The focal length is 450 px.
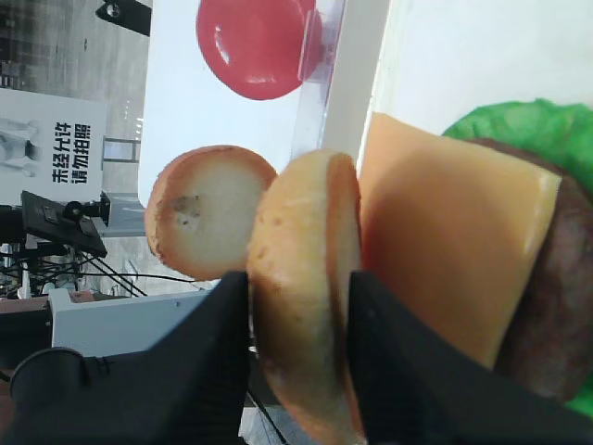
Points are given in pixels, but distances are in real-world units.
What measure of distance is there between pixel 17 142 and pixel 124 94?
5.355 feet

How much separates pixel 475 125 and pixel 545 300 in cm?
7.7

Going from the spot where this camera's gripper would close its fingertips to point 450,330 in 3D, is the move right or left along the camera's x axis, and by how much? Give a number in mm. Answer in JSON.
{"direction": "right", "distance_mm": 51}

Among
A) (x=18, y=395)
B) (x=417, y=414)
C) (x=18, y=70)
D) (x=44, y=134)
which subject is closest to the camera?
(x=417, y=414)

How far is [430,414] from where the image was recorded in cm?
5.8

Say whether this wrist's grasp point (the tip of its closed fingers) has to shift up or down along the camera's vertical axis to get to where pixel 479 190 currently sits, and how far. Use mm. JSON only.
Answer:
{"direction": "up", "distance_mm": 31}

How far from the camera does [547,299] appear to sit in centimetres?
13.3

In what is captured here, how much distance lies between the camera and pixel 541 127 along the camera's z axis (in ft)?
0.525

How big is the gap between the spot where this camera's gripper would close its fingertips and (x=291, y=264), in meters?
0.018

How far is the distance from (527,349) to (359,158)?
6.11 inches

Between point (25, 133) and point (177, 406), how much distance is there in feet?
8.779

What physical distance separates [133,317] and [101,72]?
167.35 inches

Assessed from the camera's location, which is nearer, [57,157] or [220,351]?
[220,351]

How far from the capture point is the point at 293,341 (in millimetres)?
110

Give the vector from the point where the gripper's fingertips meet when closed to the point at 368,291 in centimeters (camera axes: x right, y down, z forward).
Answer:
(1.6, -0.6, -1.8)

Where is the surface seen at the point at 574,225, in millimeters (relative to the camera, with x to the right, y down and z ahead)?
(78, 5, 129)

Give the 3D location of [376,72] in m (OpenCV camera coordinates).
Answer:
(0.045, -0.078, 0.261)

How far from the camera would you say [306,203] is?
0.114m

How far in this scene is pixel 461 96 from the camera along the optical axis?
21.5 cm

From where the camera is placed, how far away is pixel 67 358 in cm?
40.0

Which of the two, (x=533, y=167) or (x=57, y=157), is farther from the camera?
(x=57, y=157)

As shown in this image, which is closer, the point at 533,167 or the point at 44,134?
the point at 533,167

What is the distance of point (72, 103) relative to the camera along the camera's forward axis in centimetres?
241.4

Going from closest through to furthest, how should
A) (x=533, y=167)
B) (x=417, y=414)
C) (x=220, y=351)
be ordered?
(x=417, y=414), (x=220, y=351), (x=533, y=167)

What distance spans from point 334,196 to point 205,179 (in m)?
0.183

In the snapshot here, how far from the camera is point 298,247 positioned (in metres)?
0.110

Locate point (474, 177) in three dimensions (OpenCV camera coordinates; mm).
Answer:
(57, -10, 147)
